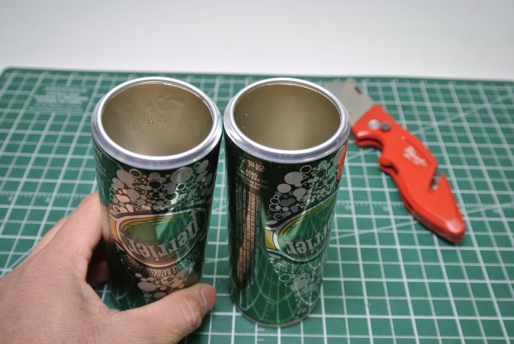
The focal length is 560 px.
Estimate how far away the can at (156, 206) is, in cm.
28.0
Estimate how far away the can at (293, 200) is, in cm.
28.4
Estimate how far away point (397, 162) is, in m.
0.402
